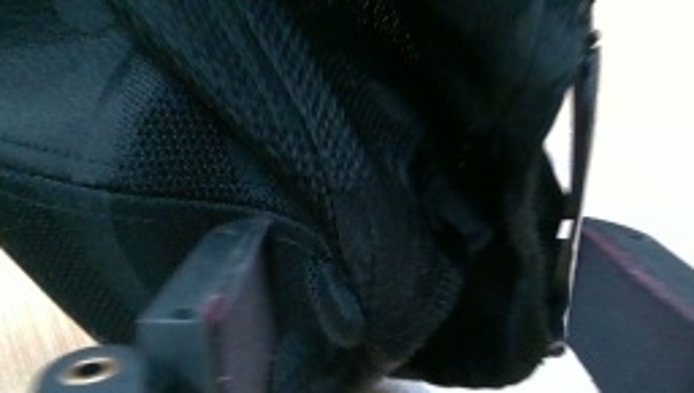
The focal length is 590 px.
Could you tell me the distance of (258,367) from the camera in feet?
0.285

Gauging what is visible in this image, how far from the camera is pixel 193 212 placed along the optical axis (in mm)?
118

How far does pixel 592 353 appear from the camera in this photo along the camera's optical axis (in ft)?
0.299

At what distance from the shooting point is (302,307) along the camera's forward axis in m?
0.111

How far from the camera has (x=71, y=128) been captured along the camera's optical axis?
0.396ft

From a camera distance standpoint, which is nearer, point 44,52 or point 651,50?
point 44,52

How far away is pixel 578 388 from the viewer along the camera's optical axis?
212 mm

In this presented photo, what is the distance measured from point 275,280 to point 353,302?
1.6 centimetres

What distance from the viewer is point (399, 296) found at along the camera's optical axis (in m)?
0.111

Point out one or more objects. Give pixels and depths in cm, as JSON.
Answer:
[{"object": "rolled hem", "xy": [210, 90], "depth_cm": 10.4}]

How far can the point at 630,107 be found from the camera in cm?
33.9

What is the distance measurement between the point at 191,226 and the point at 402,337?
0.048 meters

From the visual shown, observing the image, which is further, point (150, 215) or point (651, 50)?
point (651, 50)

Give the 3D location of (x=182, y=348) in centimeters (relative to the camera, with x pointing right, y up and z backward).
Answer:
(-1.9, -1.8, -6.8)

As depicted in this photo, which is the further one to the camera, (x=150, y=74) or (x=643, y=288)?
(x=150, y=74)

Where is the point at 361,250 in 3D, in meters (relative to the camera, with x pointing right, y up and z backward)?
(0.003, -0.010, -0.106)

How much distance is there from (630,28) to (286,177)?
37.9 cm

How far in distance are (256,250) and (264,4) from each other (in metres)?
0.042
